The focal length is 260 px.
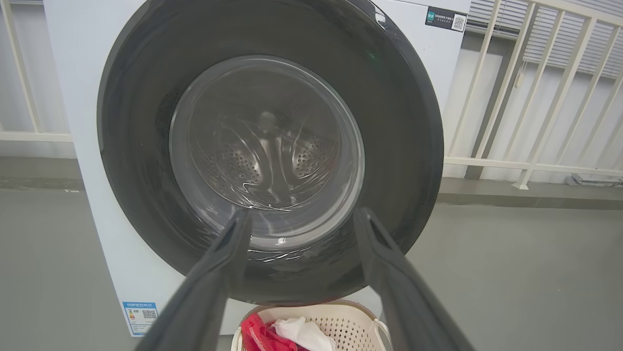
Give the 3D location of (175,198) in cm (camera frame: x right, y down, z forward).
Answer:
(-23.5, 4.1, 43.3)

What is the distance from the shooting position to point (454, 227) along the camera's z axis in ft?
4.149

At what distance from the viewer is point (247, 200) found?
50.6 cm

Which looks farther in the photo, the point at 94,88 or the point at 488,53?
the point at 488,53

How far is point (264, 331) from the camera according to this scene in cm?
49.7

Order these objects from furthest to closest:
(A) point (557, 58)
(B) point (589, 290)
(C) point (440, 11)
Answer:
(A) point (557, 58), (B) point (589, 290), (C) point (440, 11)

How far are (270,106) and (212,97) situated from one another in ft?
0.306

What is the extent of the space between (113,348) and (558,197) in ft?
7.692

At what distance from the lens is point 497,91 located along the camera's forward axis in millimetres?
1577

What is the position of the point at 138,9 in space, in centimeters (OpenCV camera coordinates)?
(-22.2, -21.4, 32.5)

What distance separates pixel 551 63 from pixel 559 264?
1.152 metres

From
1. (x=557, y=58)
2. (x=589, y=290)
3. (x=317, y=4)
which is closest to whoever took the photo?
(x=317, y=4)

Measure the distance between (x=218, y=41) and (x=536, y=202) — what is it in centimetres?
202.1

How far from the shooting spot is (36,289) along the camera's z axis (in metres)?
0.666

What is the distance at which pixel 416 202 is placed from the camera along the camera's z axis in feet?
1.205

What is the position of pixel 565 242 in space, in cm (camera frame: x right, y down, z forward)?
(126.4, 33.1, 121.7)

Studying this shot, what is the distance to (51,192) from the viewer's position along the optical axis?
1172 millimetres

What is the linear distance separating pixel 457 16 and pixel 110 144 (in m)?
0.563

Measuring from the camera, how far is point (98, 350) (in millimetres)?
536

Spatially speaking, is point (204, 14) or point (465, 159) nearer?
point (204, 14)

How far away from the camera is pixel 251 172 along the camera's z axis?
1.606 ft

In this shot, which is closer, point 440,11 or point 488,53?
point 440,11

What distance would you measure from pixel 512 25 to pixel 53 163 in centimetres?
252.4
